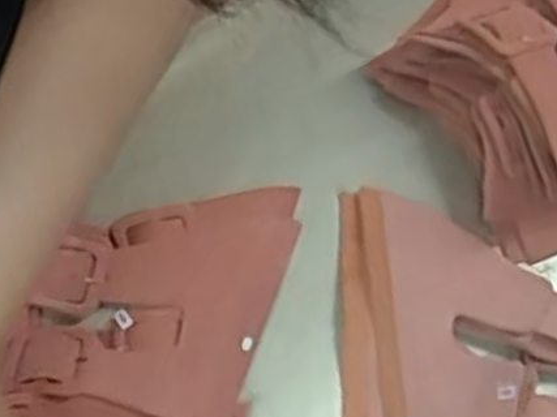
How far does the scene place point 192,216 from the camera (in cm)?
60.1

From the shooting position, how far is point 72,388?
543 millimetres

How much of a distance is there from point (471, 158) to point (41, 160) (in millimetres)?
315

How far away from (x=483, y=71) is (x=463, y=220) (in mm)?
94

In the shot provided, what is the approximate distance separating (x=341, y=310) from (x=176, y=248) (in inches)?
4.21

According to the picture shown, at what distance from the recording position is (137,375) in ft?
1.833

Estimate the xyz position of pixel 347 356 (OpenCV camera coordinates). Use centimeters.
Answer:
(4.0, 8.8, 59.5)

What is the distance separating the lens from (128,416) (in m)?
0.541

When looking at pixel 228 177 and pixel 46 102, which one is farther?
pixel 228 177

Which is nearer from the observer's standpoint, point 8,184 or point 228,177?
point 8,184

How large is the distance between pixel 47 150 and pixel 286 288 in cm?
24.6

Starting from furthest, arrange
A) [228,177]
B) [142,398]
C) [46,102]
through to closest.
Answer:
[228,177] > [142,398] > [46,102]

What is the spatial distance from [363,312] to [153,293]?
0.127 m

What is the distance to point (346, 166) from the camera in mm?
643

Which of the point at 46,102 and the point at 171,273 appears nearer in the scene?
the point at 46,102

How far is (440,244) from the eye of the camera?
24.06 inches

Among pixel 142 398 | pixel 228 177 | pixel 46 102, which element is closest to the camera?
pixel 46 102

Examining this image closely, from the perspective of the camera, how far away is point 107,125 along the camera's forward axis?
1.302ft

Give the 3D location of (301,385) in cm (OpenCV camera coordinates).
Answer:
(1.3, 10.5, 59.1)

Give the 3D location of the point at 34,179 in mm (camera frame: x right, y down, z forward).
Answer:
(-102, -12, 402)

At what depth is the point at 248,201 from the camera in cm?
61.4

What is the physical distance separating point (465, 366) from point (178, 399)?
0.163 metres

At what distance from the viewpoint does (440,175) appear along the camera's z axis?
2.099 ft
